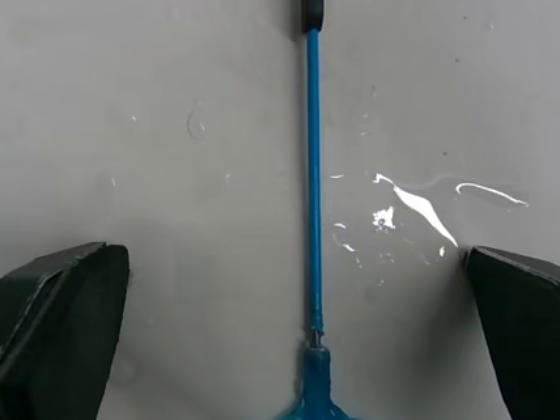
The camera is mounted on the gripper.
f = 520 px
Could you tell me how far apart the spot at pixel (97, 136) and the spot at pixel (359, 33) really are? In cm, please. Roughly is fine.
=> 6
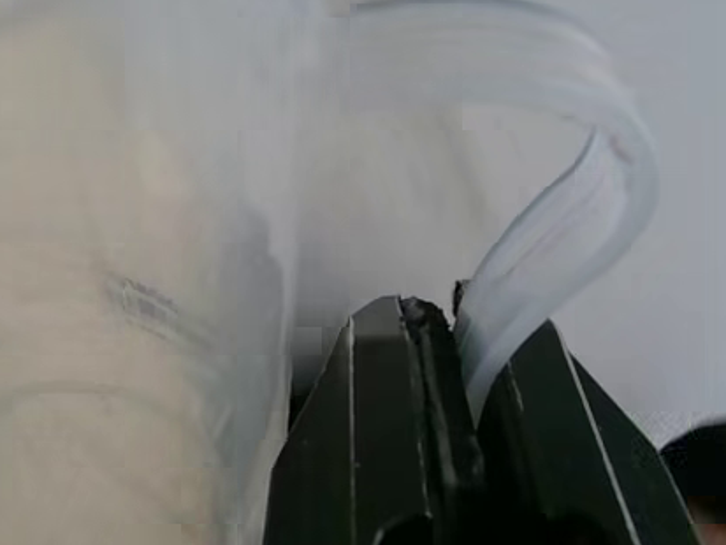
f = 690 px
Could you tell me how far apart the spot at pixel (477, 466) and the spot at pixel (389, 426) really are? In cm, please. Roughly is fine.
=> 1
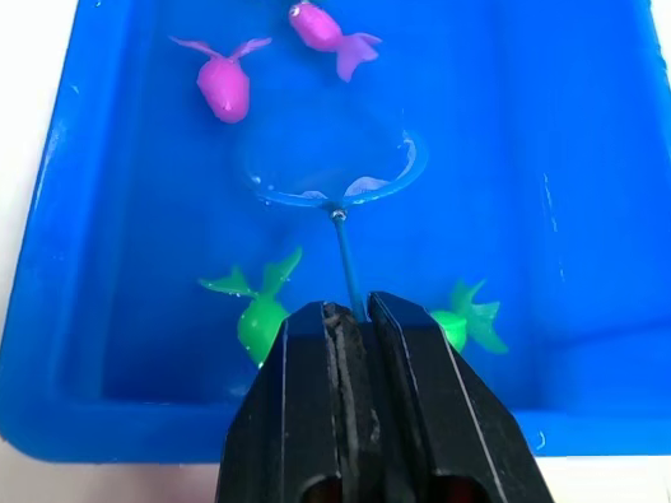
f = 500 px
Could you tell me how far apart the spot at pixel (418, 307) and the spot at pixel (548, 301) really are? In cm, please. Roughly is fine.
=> 13
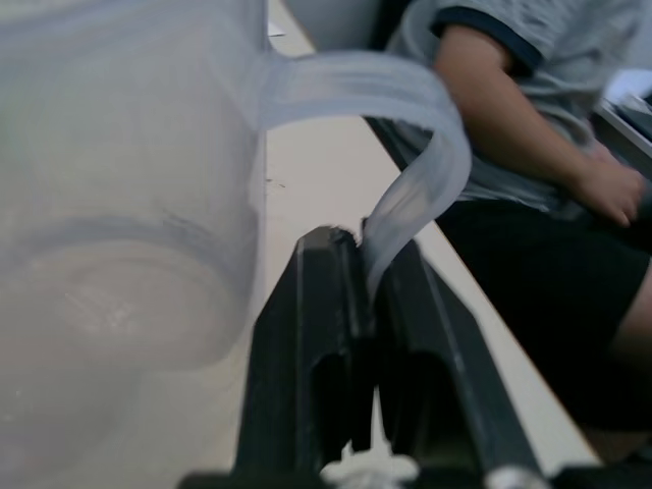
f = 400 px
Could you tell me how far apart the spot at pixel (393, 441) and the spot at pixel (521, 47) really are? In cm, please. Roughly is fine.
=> 66
